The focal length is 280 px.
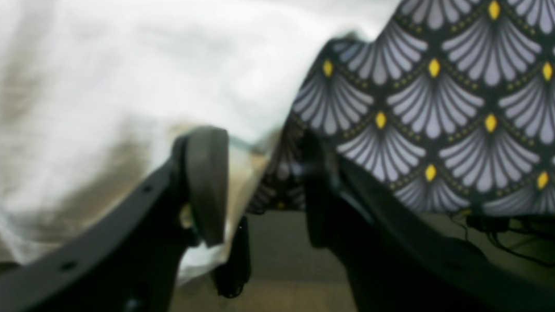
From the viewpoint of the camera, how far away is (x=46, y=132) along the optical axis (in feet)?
0.402

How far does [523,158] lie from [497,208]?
21 millimetres

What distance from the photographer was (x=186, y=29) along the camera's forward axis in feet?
0.370

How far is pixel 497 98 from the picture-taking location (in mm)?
110

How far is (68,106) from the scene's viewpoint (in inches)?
4.79

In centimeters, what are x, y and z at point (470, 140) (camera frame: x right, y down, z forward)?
(7.4, -0.6, 11.2)

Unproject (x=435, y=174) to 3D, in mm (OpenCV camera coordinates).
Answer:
(62, 8, 115)

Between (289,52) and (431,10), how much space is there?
54 millimetres

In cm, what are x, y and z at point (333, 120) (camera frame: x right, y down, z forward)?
(2.3, -1.4, 11.8)

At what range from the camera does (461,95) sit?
0.111 m

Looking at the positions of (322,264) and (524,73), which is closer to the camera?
(524,73)

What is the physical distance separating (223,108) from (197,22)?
0.034 meters

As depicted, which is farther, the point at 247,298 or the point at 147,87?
the point at 247,298

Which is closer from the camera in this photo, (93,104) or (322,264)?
(93,104)

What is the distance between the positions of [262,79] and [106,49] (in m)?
0.068

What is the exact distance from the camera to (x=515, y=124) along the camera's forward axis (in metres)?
0.110

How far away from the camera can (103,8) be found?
0.114 m

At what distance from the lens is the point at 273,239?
897 mm

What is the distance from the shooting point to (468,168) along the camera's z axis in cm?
11.3

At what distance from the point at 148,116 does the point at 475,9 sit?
5.22 inches
